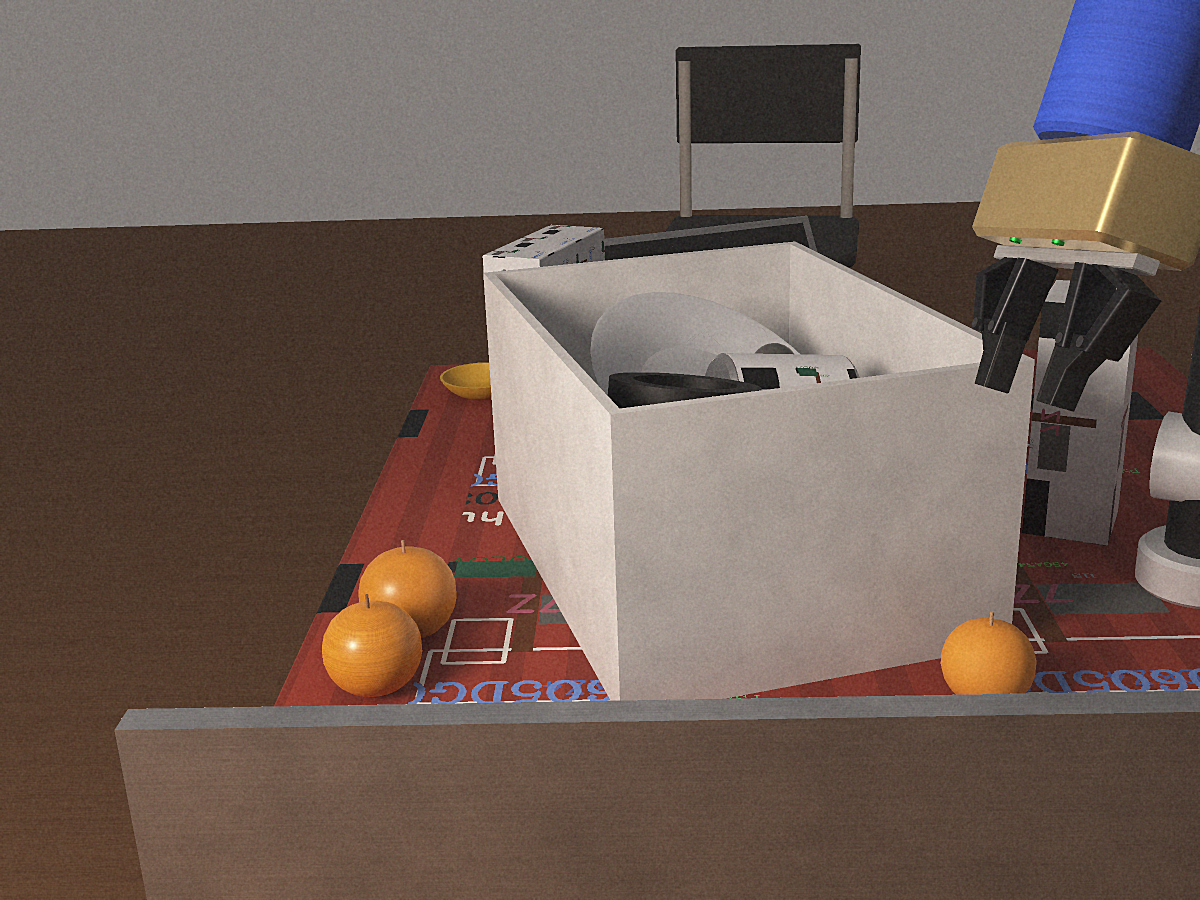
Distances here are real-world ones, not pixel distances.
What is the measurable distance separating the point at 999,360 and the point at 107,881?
152.3cm

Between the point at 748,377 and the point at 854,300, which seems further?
the point at 854,300

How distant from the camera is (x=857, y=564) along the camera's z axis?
3.059 ft

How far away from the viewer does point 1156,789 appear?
2.278 ft

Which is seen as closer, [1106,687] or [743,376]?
[1106,687]

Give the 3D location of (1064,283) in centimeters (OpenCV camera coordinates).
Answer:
(39.5, -14.1, 114.8)

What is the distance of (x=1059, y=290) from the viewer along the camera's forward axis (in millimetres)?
1127

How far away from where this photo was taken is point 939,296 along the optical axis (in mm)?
4230

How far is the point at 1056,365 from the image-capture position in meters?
0.528

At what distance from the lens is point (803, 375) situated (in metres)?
1.047

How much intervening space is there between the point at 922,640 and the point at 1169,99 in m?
0.531

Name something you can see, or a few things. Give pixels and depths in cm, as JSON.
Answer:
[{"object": "box", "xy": [1077, 444], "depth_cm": 112.5}]

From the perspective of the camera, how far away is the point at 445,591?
1.011 meters

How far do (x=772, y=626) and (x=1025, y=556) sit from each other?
0.312 m

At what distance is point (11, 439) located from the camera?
3.292 meters

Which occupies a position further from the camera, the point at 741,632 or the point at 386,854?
the point at 741,632

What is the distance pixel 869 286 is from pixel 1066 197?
0.600m

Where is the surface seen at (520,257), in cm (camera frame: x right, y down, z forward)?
(-7.5, -18.3, 128.2)
